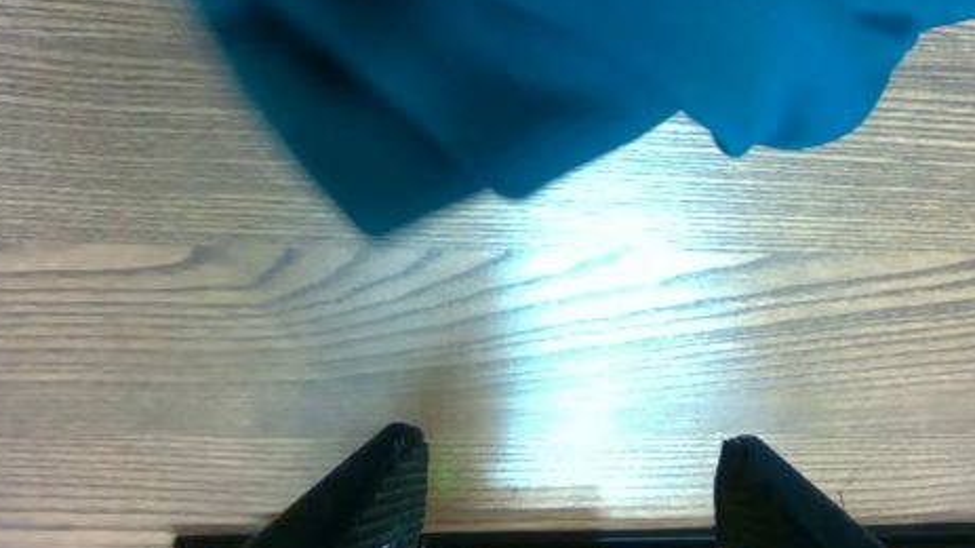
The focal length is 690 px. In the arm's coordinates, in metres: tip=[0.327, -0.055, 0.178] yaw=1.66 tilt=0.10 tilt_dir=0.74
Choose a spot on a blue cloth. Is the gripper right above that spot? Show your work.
Blue cloth: pixel (479, 9)
Where the gripper would land: (545, 52)
Error right in the image ≈ -0.024 m
Error up in the image ≈ 0.015 m
Image right, in the arm's axes = (cos(yaw), sin(yaw)) = (cos(1.66), sin(1.66)) = (-0.089, 0.996)
Image up, in the arm's axes = (-sin(yaw), cos(yaw)) = (-0.996, -0.089)
Move = error right · image right + error up · image up = -0.024 · (-0.089, 0.996) + 0.015 · (-0.996, -0.089) = (-0.013, -0.025) m
New position = tip + move = (0.327, -0.055) + (-0.013, -0.025) = (0.314, -0.080) m
Length of the move = √((-0.013)² + (-0.025)²) = 0.028 m
Lined up (within 0.02 m)? 0.028 ≥ 0.02, so no
